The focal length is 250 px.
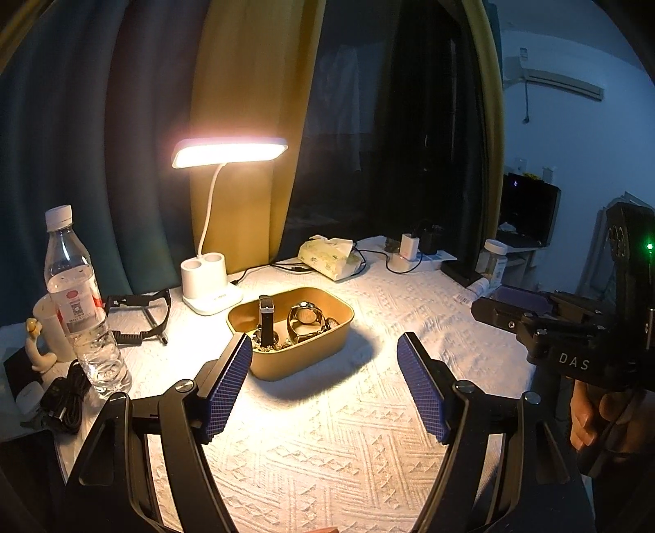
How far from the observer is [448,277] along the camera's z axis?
589 millimetres

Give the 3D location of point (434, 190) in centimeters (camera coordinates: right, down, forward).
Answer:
(51.7, -36.3, 107.3)

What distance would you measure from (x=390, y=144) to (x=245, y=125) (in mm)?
808

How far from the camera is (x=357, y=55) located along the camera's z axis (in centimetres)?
79.4

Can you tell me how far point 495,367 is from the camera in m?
0.306

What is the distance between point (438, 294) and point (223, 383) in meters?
0.512

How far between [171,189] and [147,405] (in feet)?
1.476

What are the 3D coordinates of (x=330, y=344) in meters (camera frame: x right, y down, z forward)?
(0.008, 0.098, 0.314)

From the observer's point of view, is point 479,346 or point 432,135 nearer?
point 479,346

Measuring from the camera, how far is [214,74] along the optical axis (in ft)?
1.071

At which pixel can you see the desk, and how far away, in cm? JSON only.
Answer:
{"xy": [328, 443], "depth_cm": 21.0}

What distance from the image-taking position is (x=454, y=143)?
952mm

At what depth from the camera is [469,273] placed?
1.840ft

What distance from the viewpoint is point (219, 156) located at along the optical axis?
0.260m

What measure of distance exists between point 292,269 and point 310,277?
0.053 m

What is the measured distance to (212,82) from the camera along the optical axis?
0.332 metres

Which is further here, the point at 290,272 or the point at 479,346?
the point at 290,272

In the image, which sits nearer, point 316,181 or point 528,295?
point 528,295
